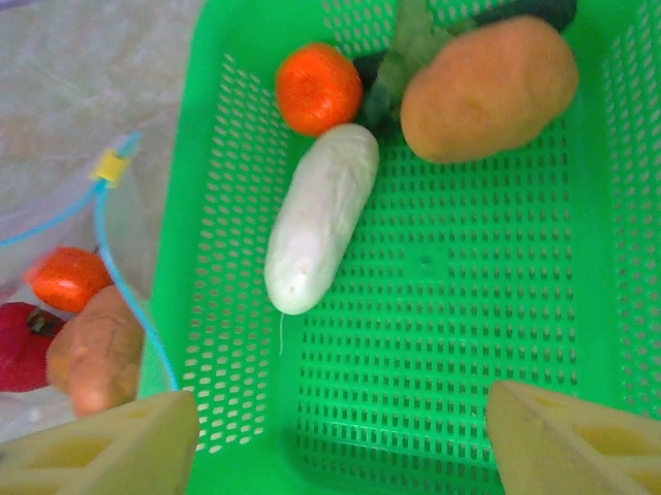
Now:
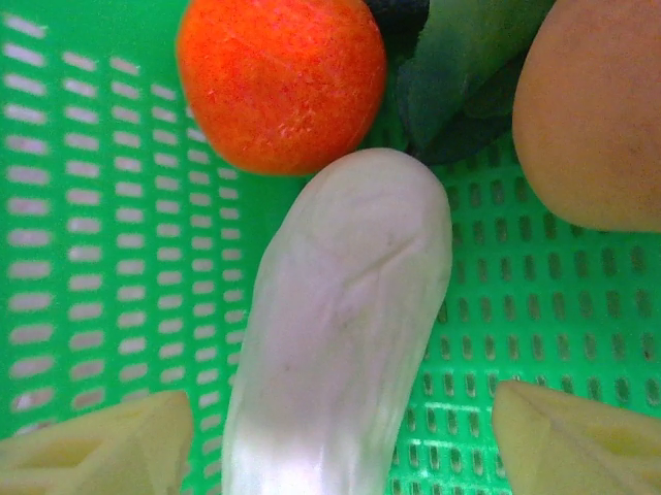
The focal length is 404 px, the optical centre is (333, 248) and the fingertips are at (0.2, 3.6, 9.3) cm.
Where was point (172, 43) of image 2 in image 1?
[274, 72]
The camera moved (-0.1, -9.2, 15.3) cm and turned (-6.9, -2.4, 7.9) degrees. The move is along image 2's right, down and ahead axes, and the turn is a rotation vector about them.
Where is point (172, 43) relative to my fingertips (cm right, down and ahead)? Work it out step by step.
Same point in image 1: (274, 72)
Lens distortion: small
Without the rotation = (274, 72) rotated by (6.9, 2.4, -7.9) degrees = (260, 22)
Parallax in x = 260 − 172 = 88 px
Pixels from centre = 260 − 333 = -73 px
Depth = (focal length × move right − pixels from centre × move ahead) ÷ parallax = (404 × (-0.1) − (-73) × 15.3) ÷ 88 = (-40.4 − (-1116.9)) ÷ 88 = 1076.5 ÷ 88 = 12.2 cm
Right of the camera = (x − centre x) × depth ÷ focal length = (172 − 333) × 12.2 ÷ 404 = -4.9 cm
Down from the camera = (y − centre y) × depth ÷ focal length = (43 − 248) × 12.2 ÷ 404 = -6.2 cm
From the fingertips = (right, down, depth) − fingertips = (-4.9, -6.2, 12.2) − (0.2, 3.6, 9.3) = (-5.1, -9.8, 2.9) cm
Between the fingers? no
